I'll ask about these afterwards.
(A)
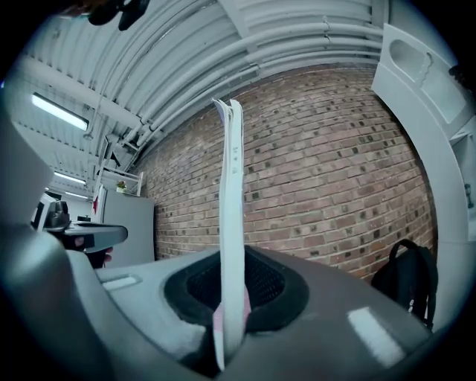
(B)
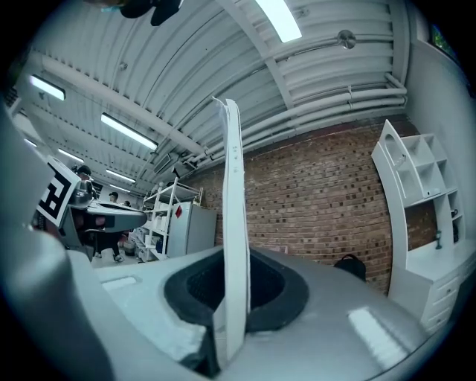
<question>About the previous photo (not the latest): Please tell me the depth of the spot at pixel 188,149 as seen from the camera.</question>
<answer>approximately 1075 mm</answer>
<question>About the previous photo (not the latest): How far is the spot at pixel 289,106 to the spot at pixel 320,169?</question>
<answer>approximately 550 mm</answer>
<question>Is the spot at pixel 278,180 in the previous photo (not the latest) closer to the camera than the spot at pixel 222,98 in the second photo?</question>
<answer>yep</answer>
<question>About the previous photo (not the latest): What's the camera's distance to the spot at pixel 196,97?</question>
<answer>approximately 990 mm</answer>
